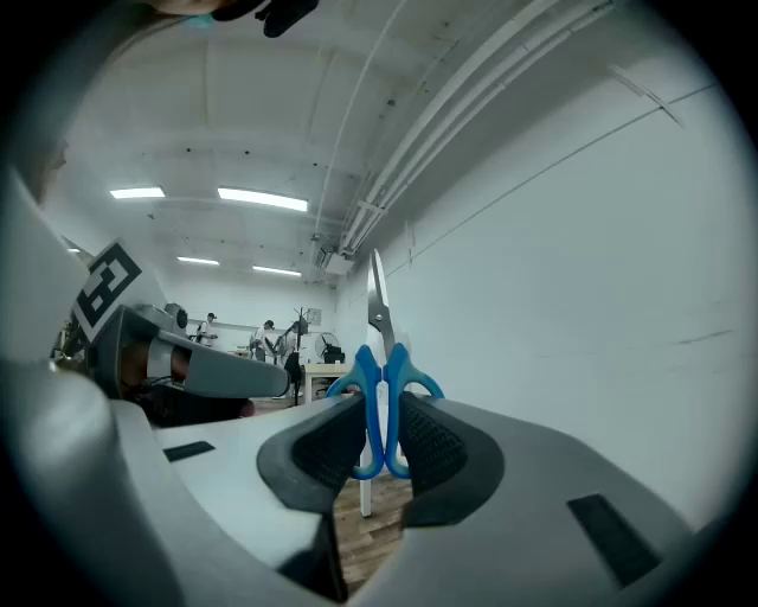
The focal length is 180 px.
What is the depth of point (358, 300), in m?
3.86
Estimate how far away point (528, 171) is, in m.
0.83
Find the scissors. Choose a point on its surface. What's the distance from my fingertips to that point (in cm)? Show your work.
Where the fingertips would meet: at (371, 389), depth: about 10.7 cm
Scissors: at (398, 371), depth: about 10.5 cm
Forward = object depth - fingertip depth = 10.5 - 10.7 = -0.2 cm
Right of the fingertips: about 1.7 cm
Down from the fingertips: about -1.3 cm
Total distance = sqrt(forward^2 + right^2 + down^2) = sqrt((-0.2)^2 + 1.7^2 + (-1.3)^2) = 2.1 cm
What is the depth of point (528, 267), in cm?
88.9
